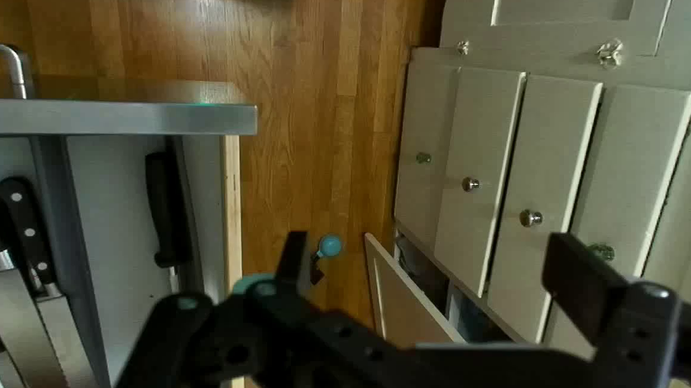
**Assess if the surface at [111, 289] is at a larger distance from the camera than the surface at [594, 164]. (Y/N)**
N

**Can you measure the surface at [585, 206] to the surface at [368, 88]? Measure in centimeters. Just the number.**
65.2

**Which one is closer up, the surface at [368, 88] or the surface at [585, 206]?**
surface at [585, 206]

**From where this photo was taken, how far away is the surface at [433, 164]? Measure in centimeters. Just the number.**
106.3

**Straight-line distance, the surface at [552, 72] to the surface at [594, 164]? Measure in centimeters. Just the number.**
17.0

